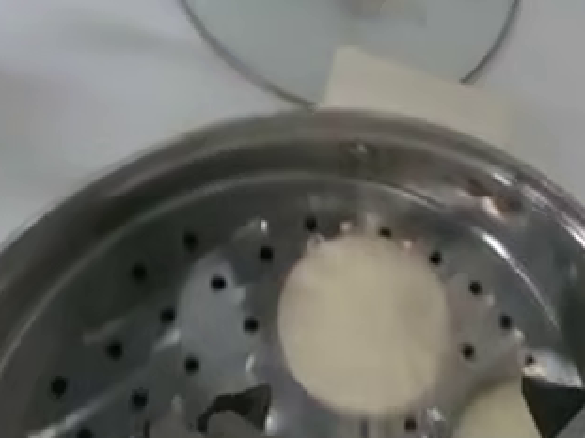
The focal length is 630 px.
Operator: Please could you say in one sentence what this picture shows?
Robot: It shows a close view into a perforated metal steamer holding pale round buns, with a clear lid lying on the white surface behind it.
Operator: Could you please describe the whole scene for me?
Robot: A shiny metal steamer with small round holes in its base holds a pale, round bun, and part of another can be seen at the bottom edge. Behind the steamer, a clear lid with a metal rim and a flat cream-coloured item rest on a white surface. Dark gripper tips show at the bottom of the picture.
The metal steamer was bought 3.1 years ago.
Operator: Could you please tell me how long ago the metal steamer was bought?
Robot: 3.1 years ago
Operator: Which is nearer to us in this shot, pixel <190, 220> or pixel <113, 104>? Answer in a sentence.
Robot: Between pixel <190, 220> and pixel <113, 104>, the one closer to the camera is pixel <190, 220>.
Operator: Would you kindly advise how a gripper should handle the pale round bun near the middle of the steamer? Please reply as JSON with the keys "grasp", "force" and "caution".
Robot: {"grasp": "close the fingers around opposite sides of the bun", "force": "gentle", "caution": "avoid squashing the bun or knocking the metal rim"}
